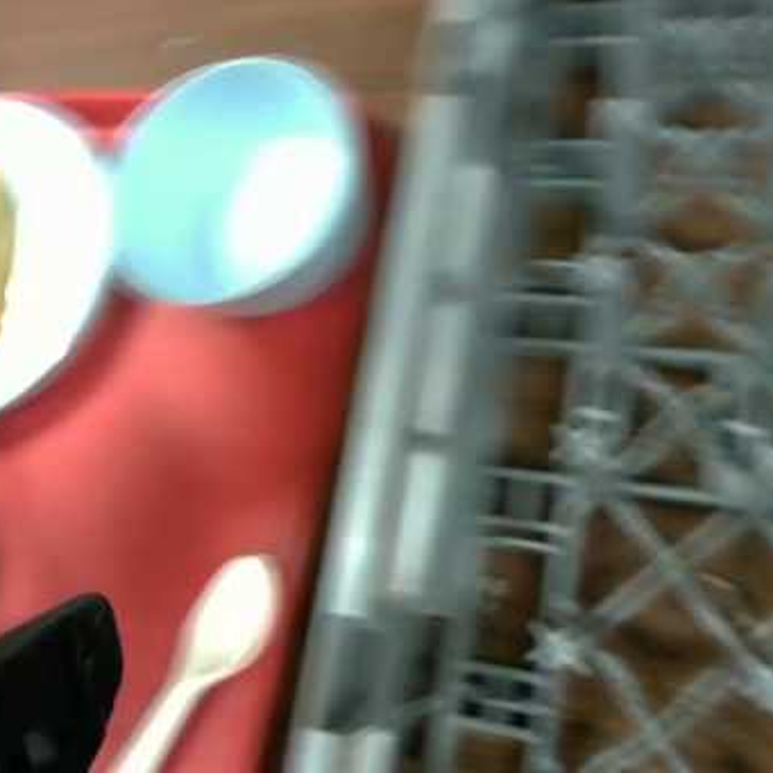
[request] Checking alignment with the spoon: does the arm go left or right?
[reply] For the spoon, it's left.
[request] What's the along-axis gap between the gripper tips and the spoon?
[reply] 15.6 cm.
